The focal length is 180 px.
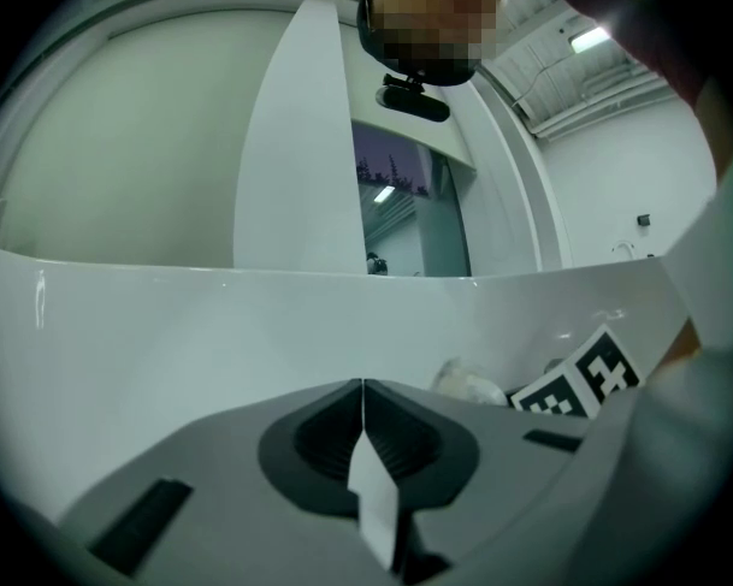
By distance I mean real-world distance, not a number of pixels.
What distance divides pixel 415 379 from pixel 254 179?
1.341ft

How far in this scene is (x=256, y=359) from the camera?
0.594 feet

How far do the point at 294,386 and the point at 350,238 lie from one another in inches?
9.36

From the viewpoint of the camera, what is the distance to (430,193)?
969 mm

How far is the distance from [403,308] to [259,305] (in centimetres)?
19.2

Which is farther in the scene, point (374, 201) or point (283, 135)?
point (374, 201)

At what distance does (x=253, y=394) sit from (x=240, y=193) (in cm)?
28.6

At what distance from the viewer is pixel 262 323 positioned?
0.618 ft

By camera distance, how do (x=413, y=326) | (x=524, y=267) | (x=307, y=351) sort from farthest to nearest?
(x=524, y=267) > (x=413, y=326) > (x=307, y=351)

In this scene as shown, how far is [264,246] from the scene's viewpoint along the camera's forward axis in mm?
241

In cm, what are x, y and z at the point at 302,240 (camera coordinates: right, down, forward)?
(-9.9, -8.2, 26.6)

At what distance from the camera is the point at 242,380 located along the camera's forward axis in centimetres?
17.2

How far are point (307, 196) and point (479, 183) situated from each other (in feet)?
3.377

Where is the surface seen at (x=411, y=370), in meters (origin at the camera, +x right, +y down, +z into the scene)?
(0.067, 0.117, 0.260)

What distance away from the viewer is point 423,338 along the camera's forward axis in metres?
0.273

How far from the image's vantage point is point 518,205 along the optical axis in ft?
2.264

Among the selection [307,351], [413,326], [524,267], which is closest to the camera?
[307,351]

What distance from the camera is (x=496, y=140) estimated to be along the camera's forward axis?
0.676m

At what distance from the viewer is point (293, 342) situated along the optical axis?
20.0 centimetres

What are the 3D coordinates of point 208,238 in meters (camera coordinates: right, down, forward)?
(-0.290, -0.099, 0.264)

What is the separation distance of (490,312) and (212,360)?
440 mm

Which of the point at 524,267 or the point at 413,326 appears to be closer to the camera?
the point at 413,326

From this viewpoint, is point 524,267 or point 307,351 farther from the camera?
point 524,267
